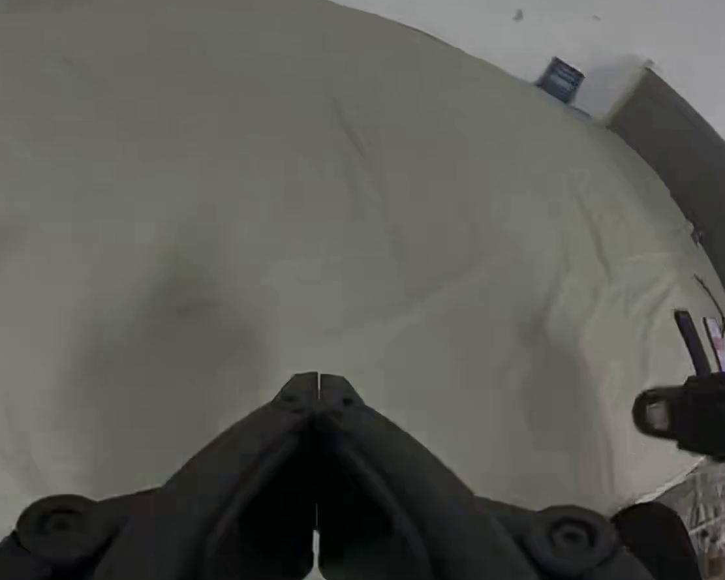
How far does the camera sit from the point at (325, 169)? 38.1 cm.
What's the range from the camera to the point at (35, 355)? 17.6 cm.
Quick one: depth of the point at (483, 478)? 27.8 cm.
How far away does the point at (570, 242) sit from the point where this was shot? 53.6 cm.
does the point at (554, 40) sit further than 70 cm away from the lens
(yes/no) Yes.
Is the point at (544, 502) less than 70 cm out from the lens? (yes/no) Yes.
